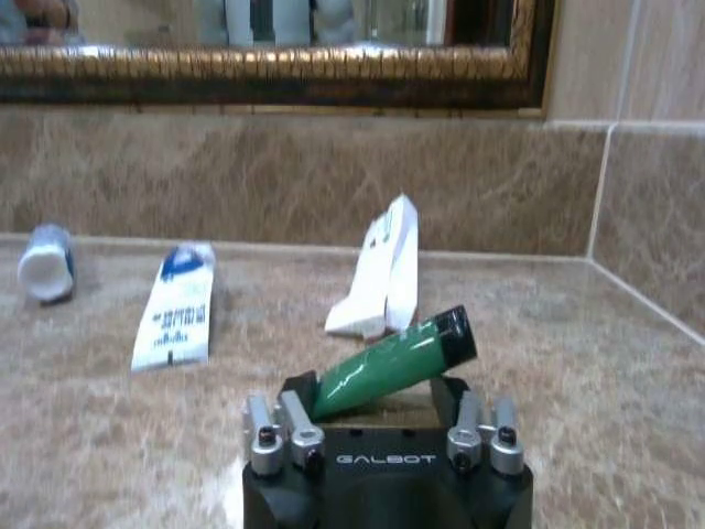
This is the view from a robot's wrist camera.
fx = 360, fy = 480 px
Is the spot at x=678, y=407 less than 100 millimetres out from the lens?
nope
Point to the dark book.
not in the image
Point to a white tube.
x=177, y=303
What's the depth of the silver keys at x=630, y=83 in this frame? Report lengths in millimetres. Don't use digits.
not visible
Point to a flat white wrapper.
x=380, y=270
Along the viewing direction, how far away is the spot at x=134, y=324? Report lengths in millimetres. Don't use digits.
two hundred ninety-three millimetres
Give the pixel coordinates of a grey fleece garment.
not in this picture
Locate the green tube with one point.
x=388, y=362
